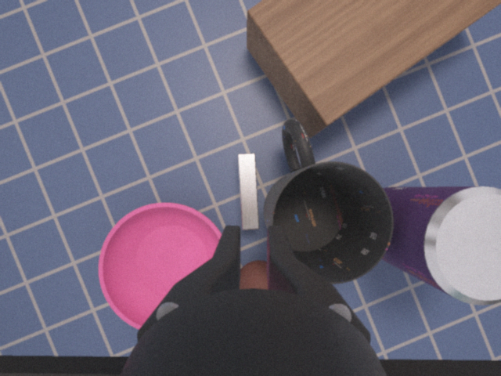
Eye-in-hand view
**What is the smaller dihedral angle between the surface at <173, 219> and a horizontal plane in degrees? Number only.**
36

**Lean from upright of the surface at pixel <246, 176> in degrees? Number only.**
90

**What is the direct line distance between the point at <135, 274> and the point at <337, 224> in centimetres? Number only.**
19

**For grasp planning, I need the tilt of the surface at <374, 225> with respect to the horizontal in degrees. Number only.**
90

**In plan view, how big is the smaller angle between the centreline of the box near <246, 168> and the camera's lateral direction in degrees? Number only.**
87

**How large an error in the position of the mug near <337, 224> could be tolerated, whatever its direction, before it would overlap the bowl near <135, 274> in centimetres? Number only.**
4

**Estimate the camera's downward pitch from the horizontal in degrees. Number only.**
89

